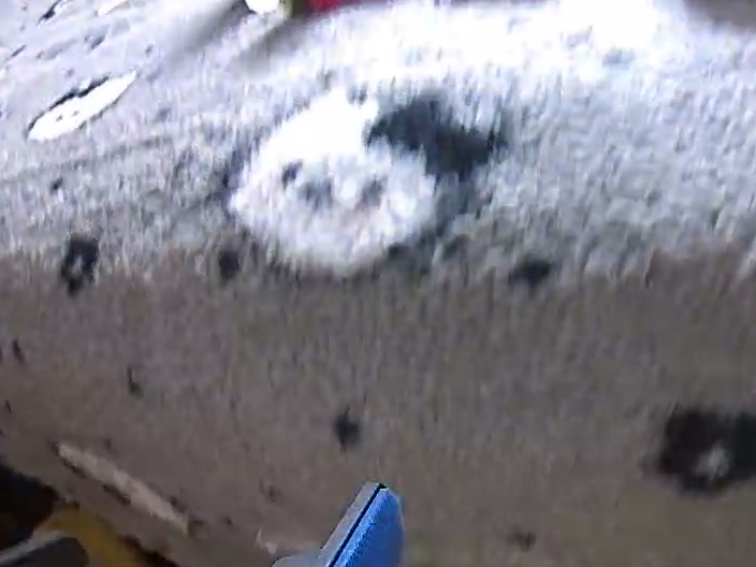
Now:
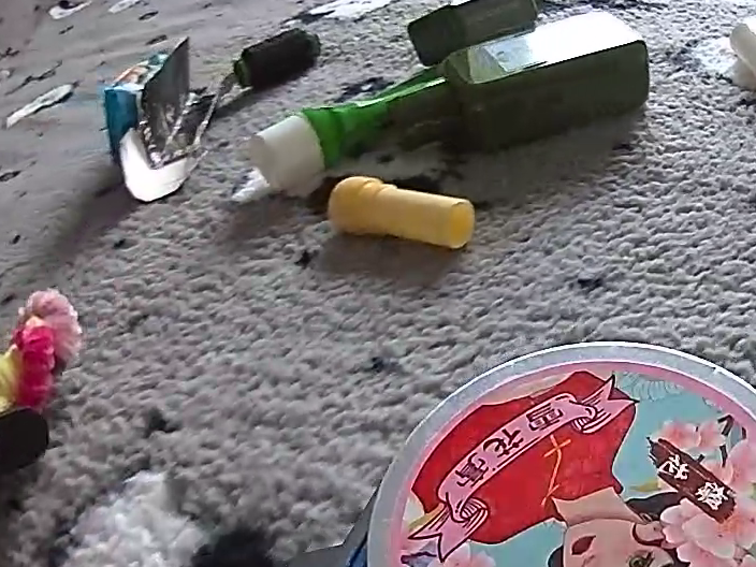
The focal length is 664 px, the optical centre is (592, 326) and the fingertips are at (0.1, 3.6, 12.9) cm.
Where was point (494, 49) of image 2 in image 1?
out of view
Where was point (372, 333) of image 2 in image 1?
[503, 17]
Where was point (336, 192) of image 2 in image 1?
out of view
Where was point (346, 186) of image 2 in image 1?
out of view
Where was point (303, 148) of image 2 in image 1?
out of view
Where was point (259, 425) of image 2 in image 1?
[425, 57]
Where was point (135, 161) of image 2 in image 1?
out of view
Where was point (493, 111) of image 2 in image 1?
out of view
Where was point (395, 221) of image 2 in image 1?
out of view
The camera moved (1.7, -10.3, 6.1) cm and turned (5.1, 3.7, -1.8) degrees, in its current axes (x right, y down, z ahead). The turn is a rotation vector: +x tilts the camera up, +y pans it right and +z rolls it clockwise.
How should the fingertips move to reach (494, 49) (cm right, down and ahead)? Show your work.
Same point in image 1: out of view, so can't triangulate
Depth by eye ≈ 25.5 cm
Right of the camera ≈ -4.0 cm
Down from the camera ≈ -11.4 cm
From the fingertips = (right, down, depth) - fingertips = (-4.0, -11.4, 25.5) - (0.1, 3.6, 12.9) = (-4.1, -15.0, 12.6) cm
Between the fingers? no
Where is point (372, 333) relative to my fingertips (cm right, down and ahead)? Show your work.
Same point in image 1: (503, 17)
Lens distortion: too large to triangulate
Depth by eye ≈ 18.4 cm
Right of the camera ≈ -6.4 cm
Down from the camera ≈ 0.2 cm
From the fingertips = (right, down, depth) - fingertips = (-6.4, 0.2, 18.4) - (0.1, 3.6, 12.9) = (-6.5, -3.4, 5.5) cm
Between the fingers? no
